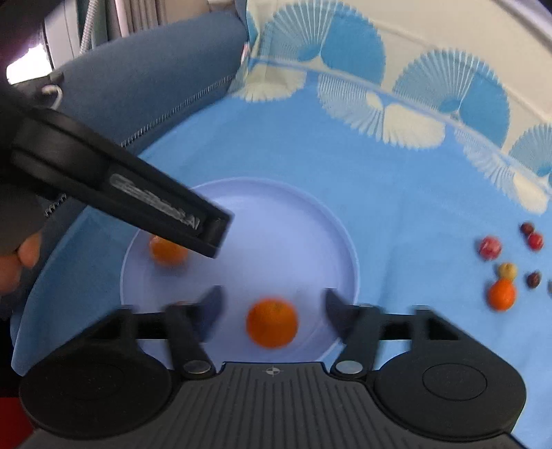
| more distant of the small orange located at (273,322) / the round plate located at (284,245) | the round plate |
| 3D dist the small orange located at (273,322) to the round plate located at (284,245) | 8.6 cm |
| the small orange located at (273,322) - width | 3.8 cm |
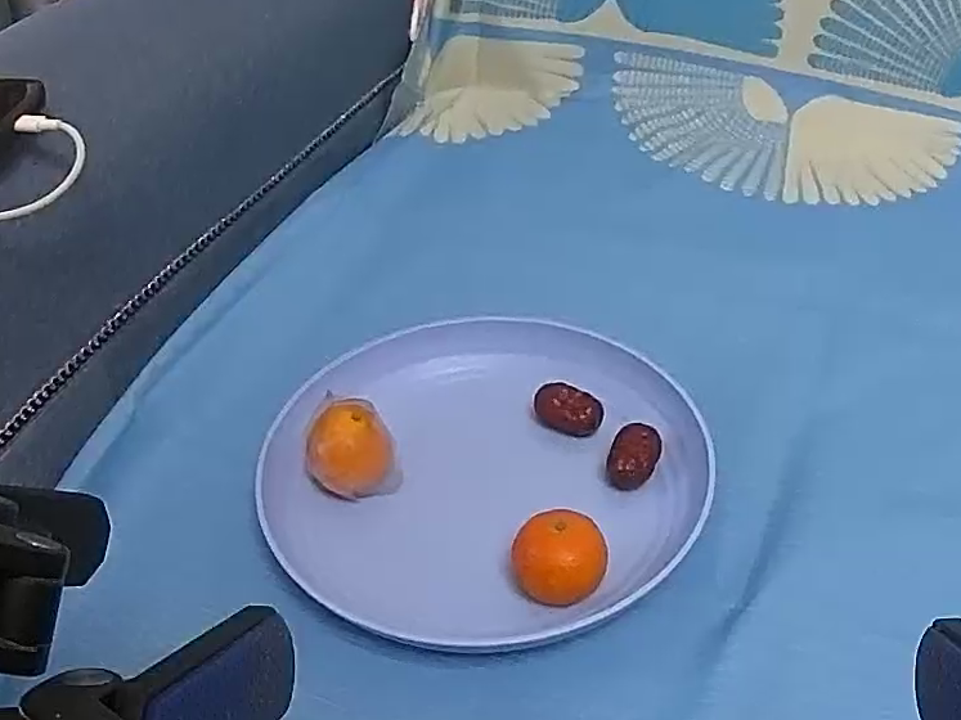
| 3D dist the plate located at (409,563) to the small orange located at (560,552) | 7.1 cm |
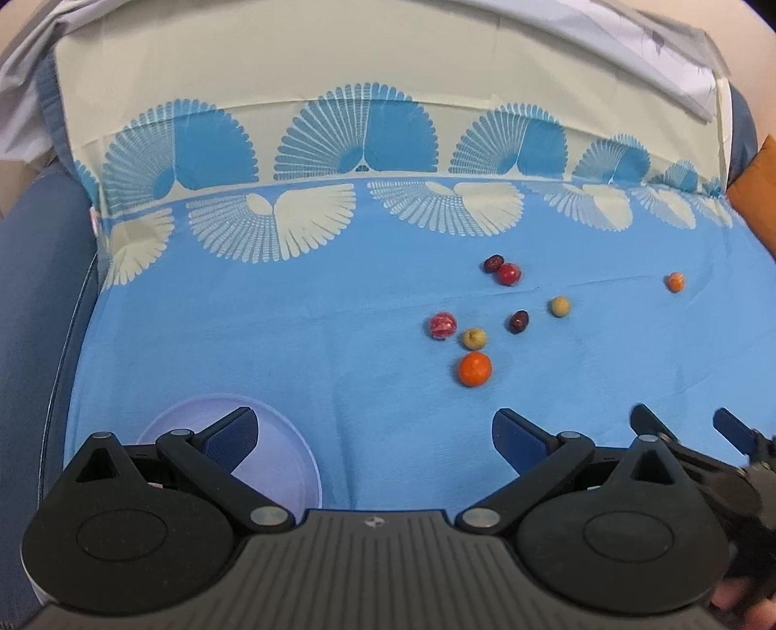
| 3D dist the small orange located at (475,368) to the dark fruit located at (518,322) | 9.8 cm |
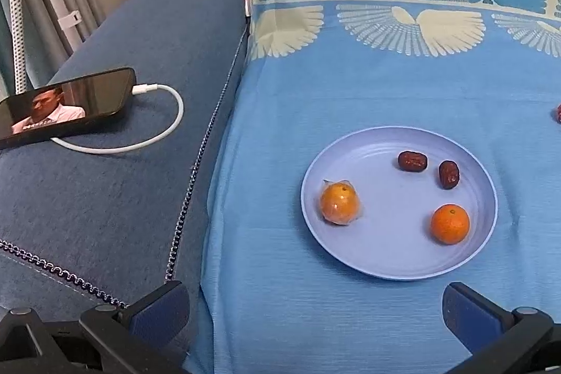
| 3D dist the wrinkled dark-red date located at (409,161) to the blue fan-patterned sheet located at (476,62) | 28.2 cm |
